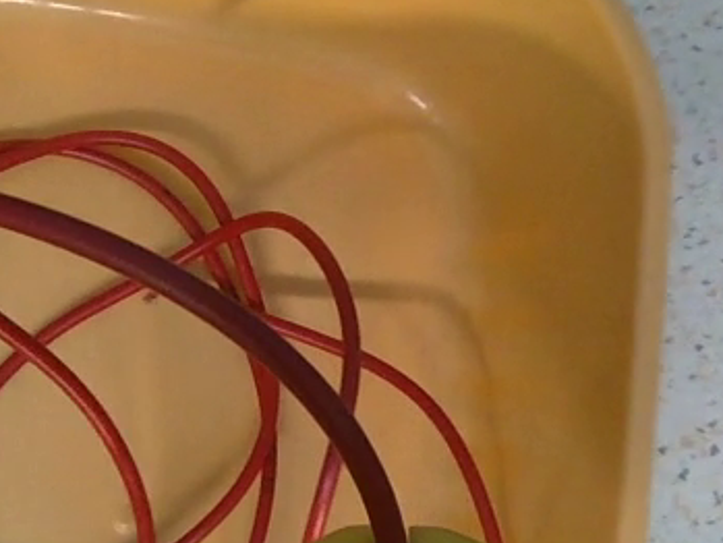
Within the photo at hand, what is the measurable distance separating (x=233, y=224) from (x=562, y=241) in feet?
0.228

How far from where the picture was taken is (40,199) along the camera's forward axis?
17.2cm

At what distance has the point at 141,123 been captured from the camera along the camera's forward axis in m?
0.177

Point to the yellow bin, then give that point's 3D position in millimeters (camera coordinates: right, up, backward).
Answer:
(647, 243), at (48, 5, -134)

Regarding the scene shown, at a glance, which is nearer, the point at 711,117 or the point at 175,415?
the point at 175,415

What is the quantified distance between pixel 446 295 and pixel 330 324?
2.8cm

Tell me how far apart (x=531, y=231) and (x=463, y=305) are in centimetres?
2.8

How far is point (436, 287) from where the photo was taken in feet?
0.621

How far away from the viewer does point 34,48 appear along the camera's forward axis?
0.562 ft

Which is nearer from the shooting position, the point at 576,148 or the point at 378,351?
the point at 576,148

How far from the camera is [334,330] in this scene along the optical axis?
0.184m

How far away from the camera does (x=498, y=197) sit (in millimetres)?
181

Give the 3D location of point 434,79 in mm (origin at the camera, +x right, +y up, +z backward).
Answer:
(16, 43, -181)

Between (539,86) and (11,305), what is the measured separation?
0.116m

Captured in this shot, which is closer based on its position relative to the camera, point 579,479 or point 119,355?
point 579,479

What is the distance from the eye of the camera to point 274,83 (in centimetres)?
18.3

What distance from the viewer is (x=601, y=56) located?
0.456 feet

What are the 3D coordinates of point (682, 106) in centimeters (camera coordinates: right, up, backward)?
(8.6, 4.4, -21.4)
